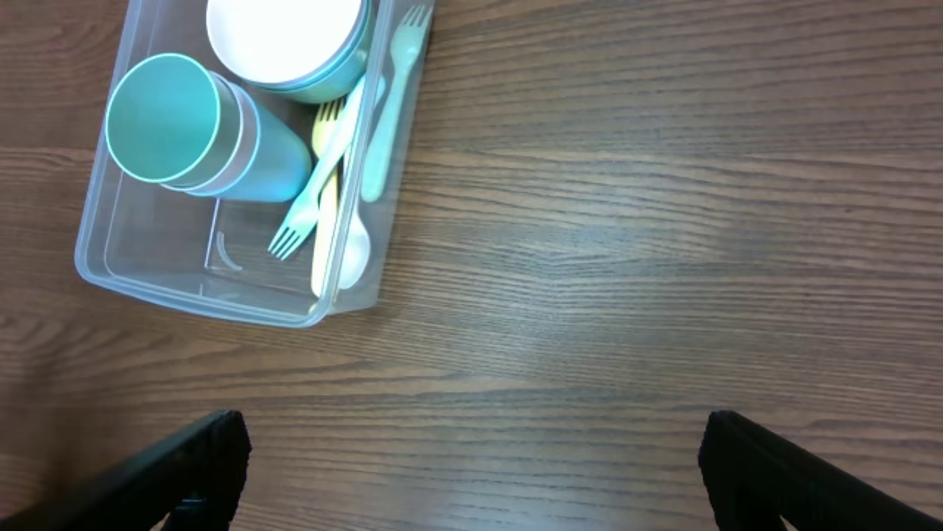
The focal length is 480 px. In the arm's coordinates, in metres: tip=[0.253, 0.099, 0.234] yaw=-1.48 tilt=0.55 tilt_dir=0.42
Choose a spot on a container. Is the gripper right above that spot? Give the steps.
Container: at (171, 245)
Where the gripper would land: (537, 345)
Offset right in the picture ≈ -0.272 m
Offset up in the picture ≈ 0.070 m
Picture right, in the arm's axes = (cos(yaw), sin(yaw)) = (cos(-1.48), sin(-1.48)) = (0.091, -0.996)
Picture up, in the arm's axes = (-sin(yaw), cos(yaw)) = (0.996, 0.091)
Move = offset right × picture right + offset up × picture up = -0.272 × (0.091, -0.996) + 0.070 × (0.996, 0.091) = (0.045, 0.277) m
New position = tip + move = (0.253, 0.099) + (0.045, 0.277) = (0.298, 0.376) m
Distance to move = √(0.045² + 0.277²) = 0.281 m
Lined up (within 0.02 m)? 0.281 ≥ 0.02, so no
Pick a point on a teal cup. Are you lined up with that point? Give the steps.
Teal cup: at (171, 115)
Where the gripper would land: (537, 345)
Offset right in the picture ≈ -0.227 m
Offset up in the picture ≈ 0.146 m
Picture right, in the arm's axes = (cos(yaw), sin(yaw)) = (cos(-1.48), sin(-1.48)) = (0.091, -0.996)
Picture up, in the arm's axes = (-sin(yaw), cos(yaw)) = (0.996, 0.091)
Move = offset right × picture right + offset up × picture up = -0.227 × (0.091, -0.996) + 0.146 × (0.996, 0.091) = (0.125, 0.239) m
New position = tip + move = (0.253, 0.099) + (0.125, 0.239) = (0.378, 0.338) m
Distance to move = √(0.125² + 0.239²) = 0.270 m
Lined up (within 0.02 m)? 0.270 ≥ 0.02, so no
